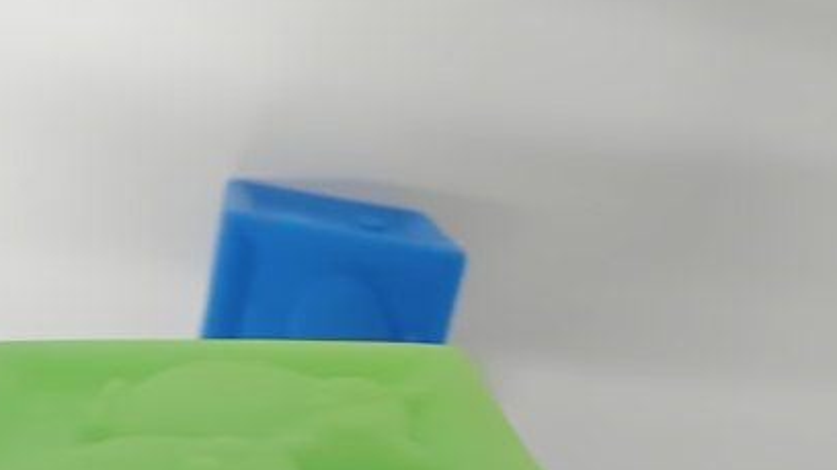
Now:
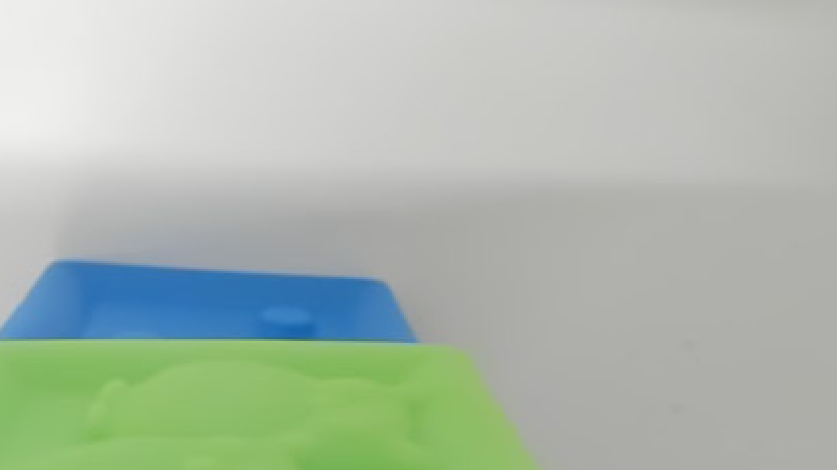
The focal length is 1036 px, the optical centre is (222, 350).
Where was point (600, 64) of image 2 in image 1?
[563, 101]
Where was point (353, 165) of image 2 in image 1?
[415, 142]
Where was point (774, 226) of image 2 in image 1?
[654, 208]
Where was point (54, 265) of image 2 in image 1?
[232, 181]
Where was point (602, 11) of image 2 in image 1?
[567, 70]
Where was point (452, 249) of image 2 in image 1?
[466, 200]
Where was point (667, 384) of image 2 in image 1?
[583, 297]
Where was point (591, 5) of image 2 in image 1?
[562, 66]
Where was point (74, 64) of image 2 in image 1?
[261, 64]
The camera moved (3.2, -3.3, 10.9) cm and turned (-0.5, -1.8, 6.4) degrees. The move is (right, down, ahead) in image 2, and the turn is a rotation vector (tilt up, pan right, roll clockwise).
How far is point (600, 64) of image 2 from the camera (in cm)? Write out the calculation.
In image 1: (563, 101)
Lens distortion: small
With the camera's turn undone = (563, 101) rotated by (0.5, 1.8, -6.4) degrees = (569, 50)
Shift in x = 569 − 600 = -31 px
Pixels from centre = 569 − 222 = 347 px
Depth = (focal length × move right − pixels from centre × move ahead) ÷ shift = (1036 × 3.2 − 347 × 10.9) ÷ (-31) = (3315.2 − 3782.3) ÷ (-31) = -467.1 ÷ (-31) = 15.1 cm
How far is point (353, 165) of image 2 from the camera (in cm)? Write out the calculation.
In image 1: (415, 142)
Lens distortion: small
With the camera's turn undone = (415, 142) rotated by (0.5, 1.8, -6.4) degrees = (424, 109)
Shift in x = 424 − 353 = 71 px
Pixels from centre = 424 − 222 = 202 px
Depth = (focal length × move right − pixels from centre × move ahead) ÷ shift = (1036 × 3.2 − 202 × 10.9) ÷ 71 = (3315.2 − 2201.8) ÷ 71 = 1113.4 ÷ 71 = 15.7 cm
